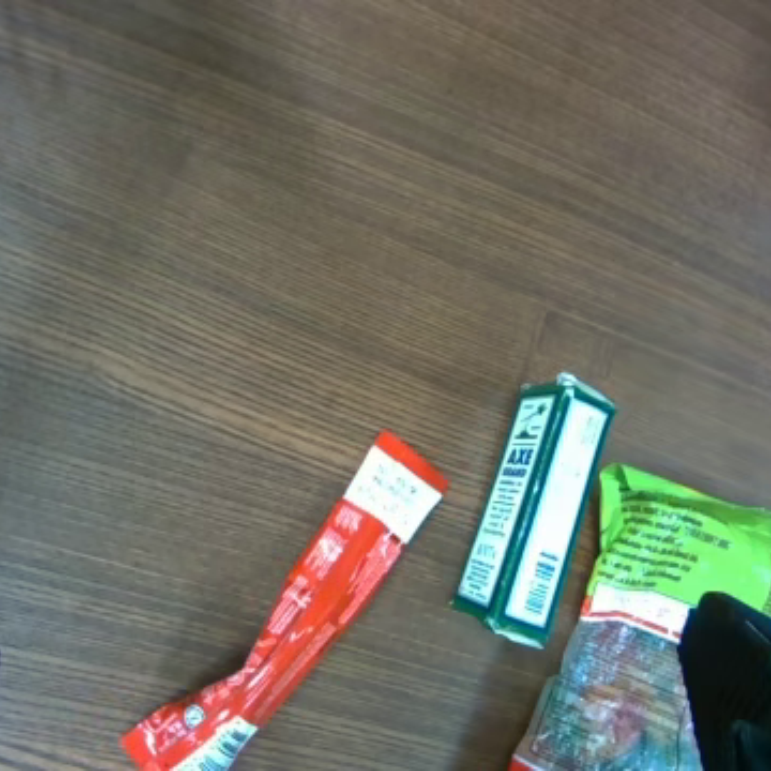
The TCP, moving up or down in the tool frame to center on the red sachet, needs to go 14 cm down.
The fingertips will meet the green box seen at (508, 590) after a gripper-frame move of 6 cm to the right, 10 cm down and 12 cm forward.
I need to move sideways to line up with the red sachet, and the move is 5 cm to the left.
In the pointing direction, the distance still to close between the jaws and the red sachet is 9 cm.
